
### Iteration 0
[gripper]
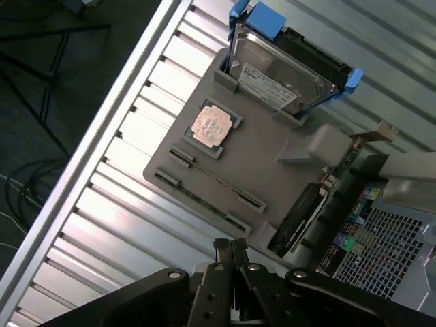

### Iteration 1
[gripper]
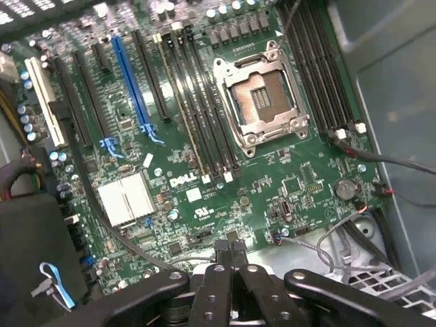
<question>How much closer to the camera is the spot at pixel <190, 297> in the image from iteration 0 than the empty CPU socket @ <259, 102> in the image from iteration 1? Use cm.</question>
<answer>16.7 cm</answer>
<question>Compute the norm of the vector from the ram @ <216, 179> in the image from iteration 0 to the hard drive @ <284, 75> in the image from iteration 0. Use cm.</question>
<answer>16.3 cm</answer>
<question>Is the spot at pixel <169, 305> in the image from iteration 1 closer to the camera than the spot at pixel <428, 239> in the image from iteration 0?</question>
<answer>Yes</answer>
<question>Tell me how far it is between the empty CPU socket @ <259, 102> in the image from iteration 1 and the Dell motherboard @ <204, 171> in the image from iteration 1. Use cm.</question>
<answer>8.8 cm</answer>
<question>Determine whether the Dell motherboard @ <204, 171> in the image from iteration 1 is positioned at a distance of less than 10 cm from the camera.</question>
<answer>No</answer>
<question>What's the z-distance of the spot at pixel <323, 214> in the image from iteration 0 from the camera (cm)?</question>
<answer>37.2 cm</answer>
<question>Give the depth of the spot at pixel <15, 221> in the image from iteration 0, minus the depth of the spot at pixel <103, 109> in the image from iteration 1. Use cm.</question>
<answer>92.1 cm</answer>
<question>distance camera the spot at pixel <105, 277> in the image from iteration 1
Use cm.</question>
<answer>27.1 cm</answer>
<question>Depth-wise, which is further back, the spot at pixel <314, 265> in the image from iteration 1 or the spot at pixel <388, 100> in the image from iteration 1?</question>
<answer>The spot at pixel <314, 265> in the image from iteration 1</answer>
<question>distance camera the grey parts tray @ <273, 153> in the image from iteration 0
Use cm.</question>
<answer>36.1 cm</answer>
